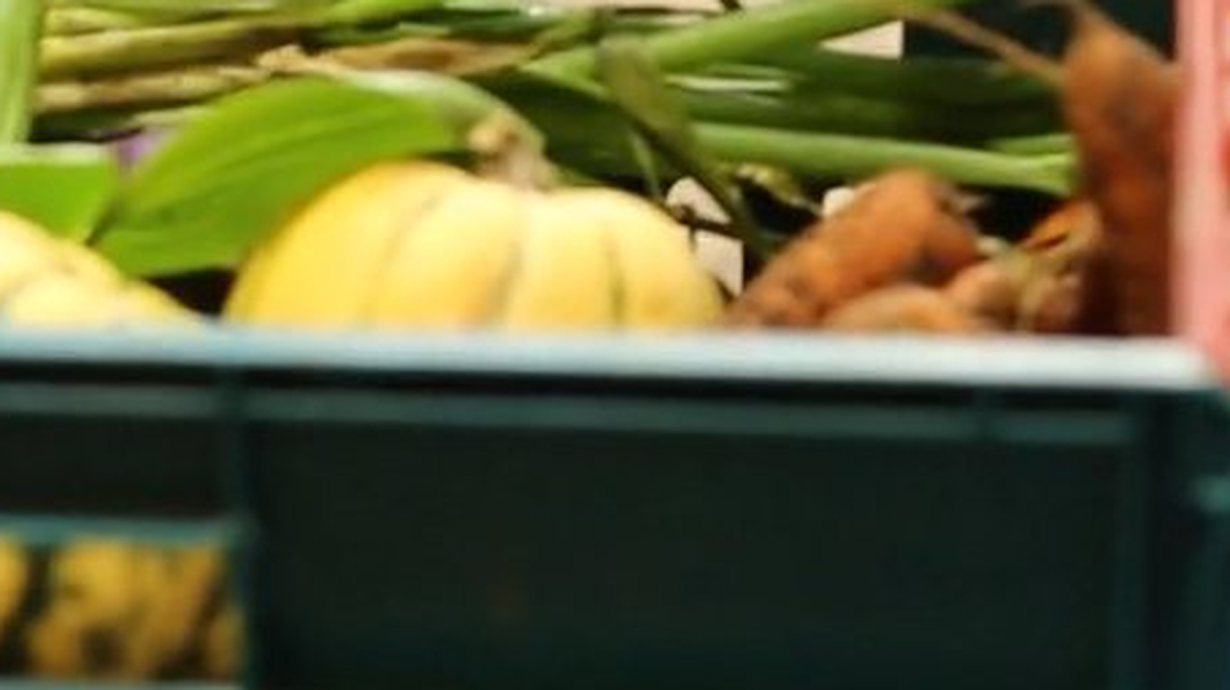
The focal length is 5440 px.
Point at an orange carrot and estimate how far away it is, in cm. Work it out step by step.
Location: (1123, 166)
Opposite edges: (1101, 12), (1139, 336)
Apparent span = √((1139 − 1101)² + (336 − 12)²) = 326 px
Actual span ≈ 8.0 cm
Depth = focal length × actual span ÷ apparent span = 5440 × 8.0 ÷ 326 = 133.5 cm
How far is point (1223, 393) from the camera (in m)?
1.221
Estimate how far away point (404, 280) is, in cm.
135.9
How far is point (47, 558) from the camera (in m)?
1.311
